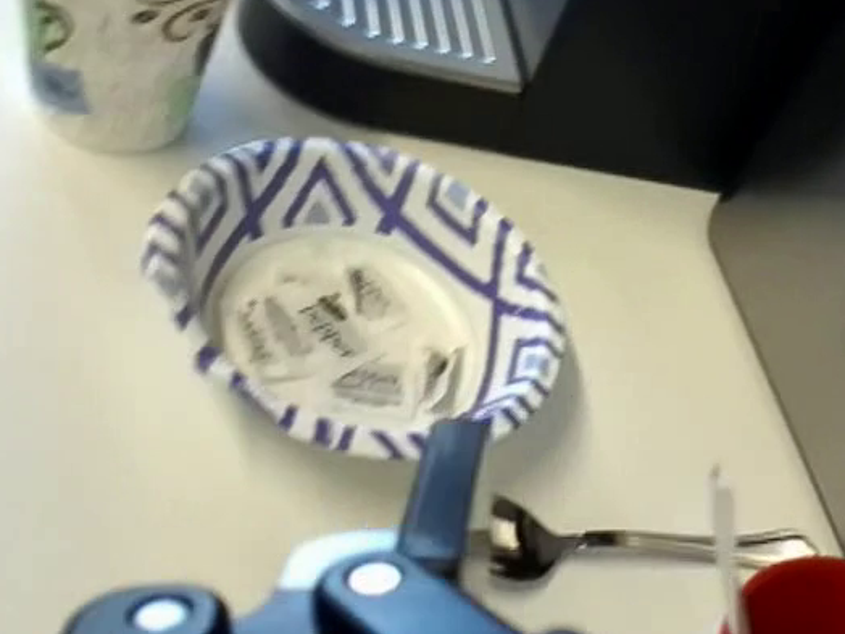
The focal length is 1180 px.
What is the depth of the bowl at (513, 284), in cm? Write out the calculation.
Real size ≈ 14.9 cm
Edge pixels: (188, 174), (528, 419)
Size in the image = √((528 - 188)² + (419 - 174)²) = 419 px
Depth = focal length · real size / size in the image = 1180 · 14.9 / 419 = 42.0 cm
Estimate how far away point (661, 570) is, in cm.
43.8
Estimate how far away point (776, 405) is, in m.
0.524
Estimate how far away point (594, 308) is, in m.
0.514
